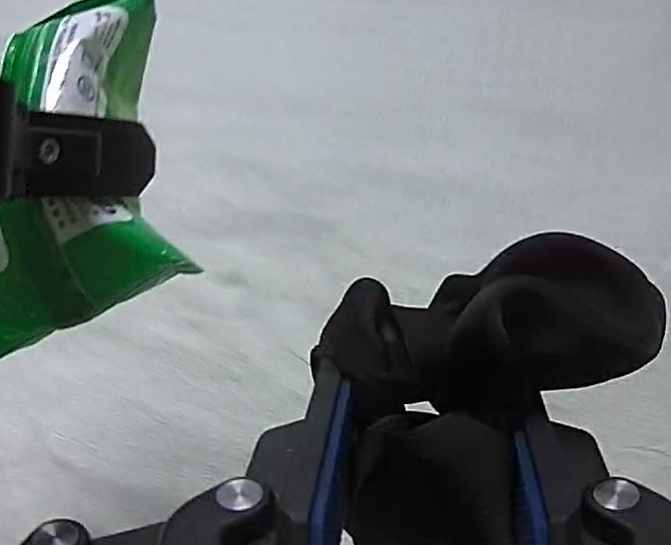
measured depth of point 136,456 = 8.9 inches.
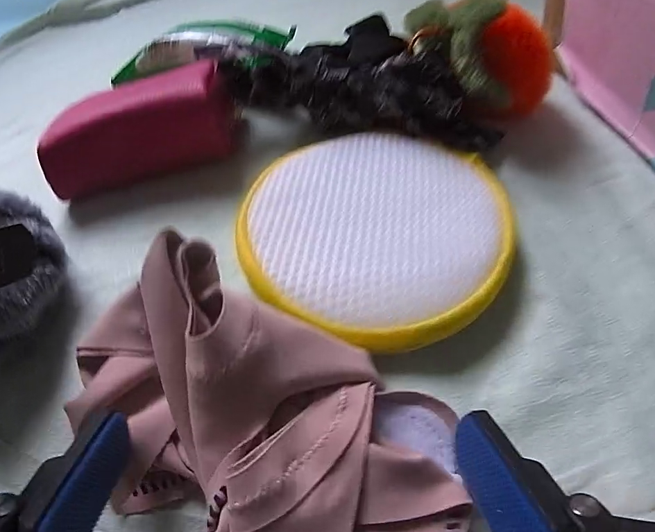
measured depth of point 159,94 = 6.3 inches.
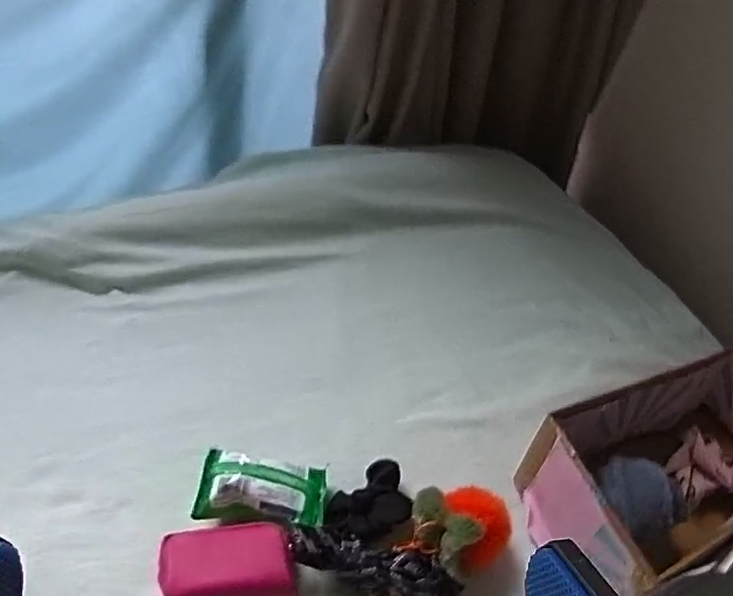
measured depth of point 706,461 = 21.3 inches.
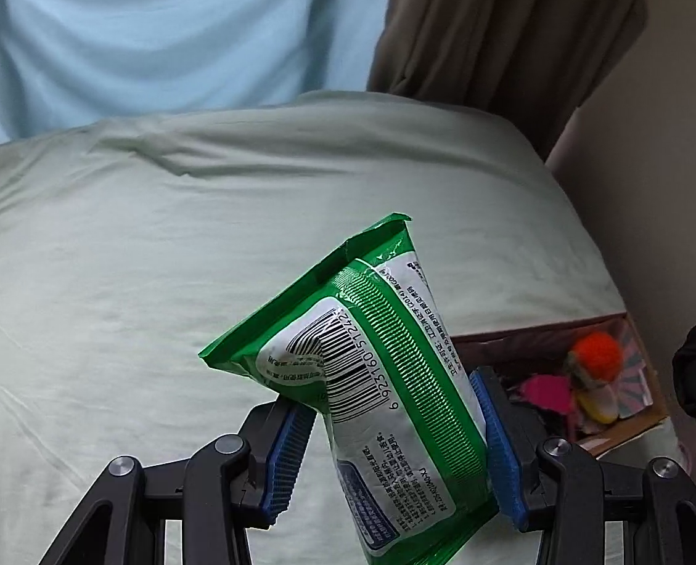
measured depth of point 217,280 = 19.6 inches.
